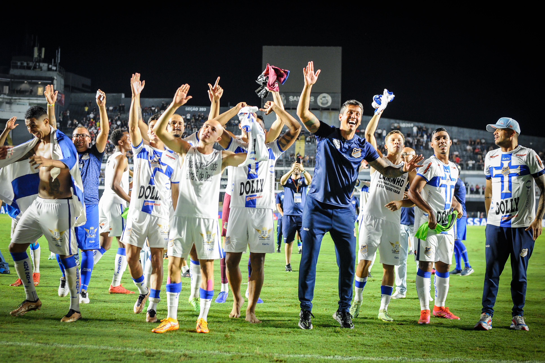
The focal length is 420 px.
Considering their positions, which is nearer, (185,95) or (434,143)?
(185,95)

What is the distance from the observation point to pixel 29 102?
46406mm

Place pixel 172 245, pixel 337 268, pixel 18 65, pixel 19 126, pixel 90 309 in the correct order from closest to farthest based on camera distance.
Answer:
1. pixel 172 245
2. pixel 90 309
3. pixel 337 268
4. pixel 19 126
5. pixel 18 65

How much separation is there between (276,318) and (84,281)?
9.61 ft

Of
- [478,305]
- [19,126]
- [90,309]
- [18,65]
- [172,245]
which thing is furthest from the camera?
[18,65]

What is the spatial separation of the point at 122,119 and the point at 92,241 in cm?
4469

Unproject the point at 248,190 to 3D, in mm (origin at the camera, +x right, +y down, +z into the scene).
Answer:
(-314, 110, 5469)

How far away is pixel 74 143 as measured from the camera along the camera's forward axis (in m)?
6.48

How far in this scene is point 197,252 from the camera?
4.74 meters

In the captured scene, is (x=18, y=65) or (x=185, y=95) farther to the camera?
(x=18, y=65)

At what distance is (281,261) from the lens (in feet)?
38.5

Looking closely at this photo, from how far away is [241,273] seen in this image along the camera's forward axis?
8.59 meters

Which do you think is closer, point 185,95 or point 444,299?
point 185,95

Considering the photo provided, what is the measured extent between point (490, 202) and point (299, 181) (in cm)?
484

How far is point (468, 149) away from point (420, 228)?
43.0m

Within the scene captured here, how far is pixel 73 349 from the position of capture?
3986 millimetres

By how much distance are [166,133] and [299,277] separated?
2.35 meters

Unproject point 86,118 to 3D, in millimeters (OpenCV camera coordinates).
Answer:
(-21194, -7191, 48438)

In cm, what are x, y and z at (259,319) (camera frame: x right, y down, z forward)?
(-17, 178, 548)

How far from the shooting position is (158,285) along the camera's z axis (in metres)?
5.27

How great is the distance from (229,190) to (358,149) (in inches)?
70.8

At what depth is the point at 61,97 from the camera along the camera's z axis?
4922cm

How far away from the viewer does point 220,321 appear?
529 centimetres
